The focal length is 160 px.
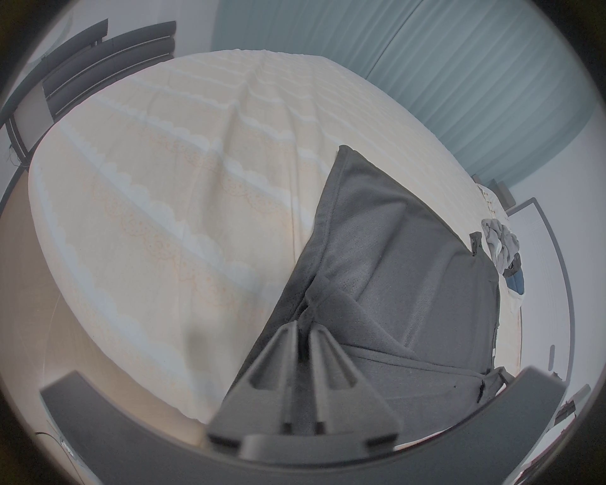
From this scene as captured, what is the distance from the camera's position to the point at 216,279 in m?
0.098

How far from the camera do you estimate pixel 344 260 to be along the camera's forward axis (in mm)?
132

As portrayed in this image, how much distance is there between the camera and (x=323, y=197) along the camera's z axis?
0.157 meters

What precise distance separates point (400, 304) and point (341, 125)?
280 millimetres

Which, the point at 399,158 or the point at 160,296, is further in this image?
the point at 399,158

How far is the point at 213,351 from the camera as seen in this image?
82 mm

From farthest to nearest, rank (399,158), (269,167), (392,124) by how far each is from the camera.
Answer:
(392,124) → (399,158) → (269,167)

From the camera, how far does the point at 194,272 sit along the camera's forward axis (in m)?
0.092

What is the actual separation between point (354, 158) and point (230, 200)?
163 millimetres

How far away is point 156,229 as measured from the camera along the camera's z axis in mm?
93

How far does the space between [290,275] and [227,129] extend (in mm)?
160

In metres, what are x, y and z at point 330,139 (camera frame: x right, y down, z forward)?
(0.041, -0.147, 0.208)

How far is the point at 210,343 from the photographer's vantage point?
83mm

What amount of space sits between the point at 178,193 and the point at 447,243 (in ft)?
1.187

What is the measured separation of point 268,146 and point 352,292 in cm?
16.5

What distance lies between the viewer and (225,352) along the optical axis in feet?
0.276

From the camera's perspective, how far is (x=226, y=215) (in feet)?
0.382

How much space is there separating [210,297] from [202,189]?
0.081 metres

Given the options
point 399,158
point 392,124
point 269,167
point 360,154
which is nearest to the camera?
point 269,167

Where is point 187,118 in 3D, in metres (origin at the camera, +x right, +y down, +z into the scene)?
(-0.133, -0.145, 0.137)

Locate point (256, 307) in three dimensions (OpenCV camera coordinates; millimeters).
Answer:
(-30, 43, 102)

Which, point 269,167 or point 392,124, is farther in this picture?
point 392,124

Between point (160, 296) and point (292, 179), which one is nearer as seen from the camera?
point (160, 296)
